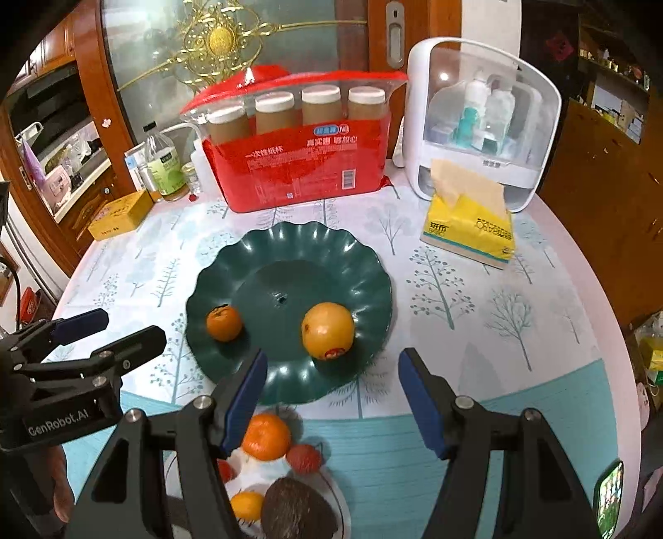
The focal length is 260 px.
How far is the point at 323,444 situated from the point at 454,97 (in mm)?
542

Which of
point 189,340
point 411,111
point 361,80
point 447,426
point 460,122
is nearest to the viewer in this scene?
point 447,426

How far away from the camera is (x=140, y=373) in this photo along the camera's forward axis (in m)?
0.241

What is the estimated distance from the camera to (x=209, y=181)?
17.05 inches

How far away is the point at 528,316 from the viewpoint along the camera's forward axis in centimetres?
25.9

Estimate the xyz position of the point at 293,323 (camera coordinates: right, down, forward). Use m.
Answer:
(-0.042, 0.042, 0.272)

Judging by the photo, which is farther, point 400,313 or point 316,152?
point 316,152

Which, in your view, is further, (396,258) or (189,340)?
(396,258)

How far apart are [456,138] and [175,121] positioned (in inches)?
23.96

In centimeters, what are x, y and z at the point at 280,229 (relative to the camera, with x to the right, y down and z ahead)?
(-7.2, -7.8, 34.0)

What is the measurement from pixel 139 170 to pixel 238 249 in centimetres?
39.6

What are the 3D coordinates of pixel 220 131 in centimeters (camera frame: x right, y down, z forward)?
(-15.2, -20.8, 27.2)

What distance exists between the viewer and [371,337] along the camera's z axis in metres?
0.242

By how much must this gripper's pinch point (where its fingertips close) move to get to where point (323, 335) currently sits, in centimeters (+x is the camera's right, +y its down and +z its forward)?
(-0.9, 0.8, 9.0)

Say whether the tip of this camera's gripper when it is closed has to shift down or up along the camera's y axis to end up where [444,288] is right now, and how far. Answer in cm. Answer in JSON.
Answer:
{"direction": "up", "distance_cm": 3.3}

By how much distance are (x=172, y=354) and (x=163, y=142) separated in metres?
0.437

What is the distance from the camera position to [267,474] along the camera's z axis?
7.18 inches

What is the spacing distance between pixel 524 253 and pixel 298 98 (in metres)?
0.415

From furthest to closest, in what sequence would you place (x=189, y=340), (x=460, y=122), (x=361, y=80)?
1. (x=460, y=122)
2. (x=361, y=80)
3. (x=189, y=340)

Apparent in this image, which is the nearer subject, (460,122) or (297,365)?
(297,365)

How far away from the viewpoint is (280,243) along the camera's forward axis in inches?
13.25

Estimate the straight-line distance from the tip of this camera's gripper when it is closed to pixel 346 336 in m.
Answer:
0.095

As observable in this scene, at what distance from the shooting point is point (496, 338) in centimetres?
24.8

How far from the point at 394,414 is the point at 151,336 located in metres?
0.211

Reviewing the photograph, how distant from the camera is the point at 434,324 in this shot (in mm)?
267

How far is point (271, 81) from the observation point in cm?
25.2

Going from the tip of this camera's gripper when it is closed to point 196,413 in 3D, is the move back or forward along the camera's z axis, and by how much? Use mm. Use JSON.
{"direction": "back", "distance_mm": 64}
